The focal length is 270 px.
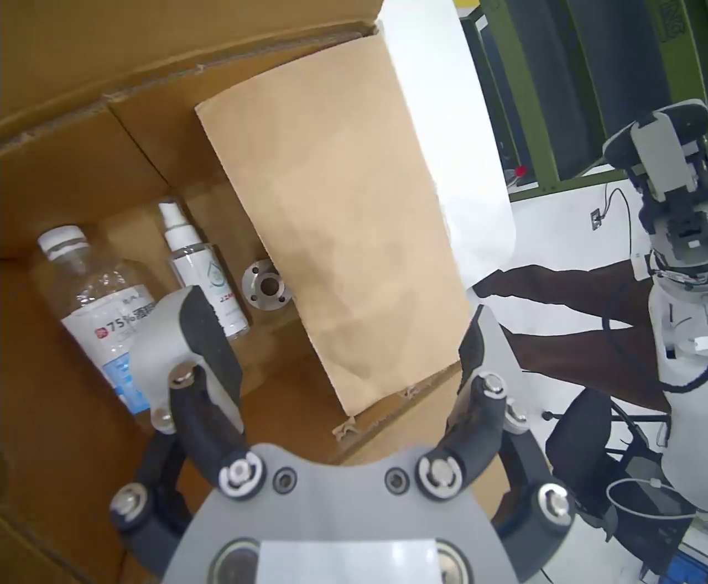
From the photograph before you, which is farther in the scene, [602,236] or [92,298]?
[602,236]

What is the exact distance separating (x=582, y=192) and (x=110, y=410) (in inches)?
85.67

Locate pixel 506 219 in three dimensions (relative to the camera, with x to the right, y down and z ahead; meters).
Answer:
(0.276, -0.127, 0.441)

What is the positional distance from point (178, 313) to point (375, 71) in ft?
0.568

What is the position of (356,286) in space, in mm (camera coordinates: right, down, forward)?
(8, -5, 181)

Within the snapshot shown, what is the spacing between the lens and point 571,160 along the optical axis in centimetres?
76.7

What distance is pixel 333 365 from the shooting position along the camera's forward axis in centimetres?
19.0

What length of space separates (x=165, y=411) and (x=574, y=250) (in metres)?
2.021

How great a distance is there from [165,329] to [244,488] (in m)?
0.051

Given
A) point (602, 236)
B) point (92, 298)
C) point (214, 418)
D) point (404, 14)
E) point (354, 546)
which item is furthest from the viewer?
point (602, 236)

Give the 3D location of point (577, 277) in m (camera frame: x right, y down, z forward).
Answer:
(0.741, -0.053, 0.809)

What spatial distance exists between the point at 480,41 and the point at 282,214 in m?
1.256

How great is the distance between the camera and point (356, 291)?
18.1 cm

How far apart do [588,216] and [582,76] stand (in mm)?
1103

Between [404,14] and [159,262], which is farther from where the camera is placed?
[404,14]

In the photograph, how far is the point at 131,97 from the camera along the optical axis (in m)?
0.114

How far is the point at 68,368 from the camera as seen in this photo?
0.192 metres

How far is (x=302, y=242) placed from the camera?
0.554ft

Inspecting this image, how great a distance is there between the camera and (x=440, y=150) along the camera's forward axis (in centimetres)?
37.1

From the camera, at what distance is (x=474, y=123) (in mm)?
392

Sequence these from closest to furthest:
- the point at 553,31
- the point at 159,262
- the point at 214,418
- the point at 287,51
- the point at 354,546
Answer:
the point at 354,546 < the point at 214,418 < the point at 287,51 < the point at 159,262 < the point at 553,31

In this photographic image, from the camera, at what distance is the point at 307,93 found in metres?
0.149
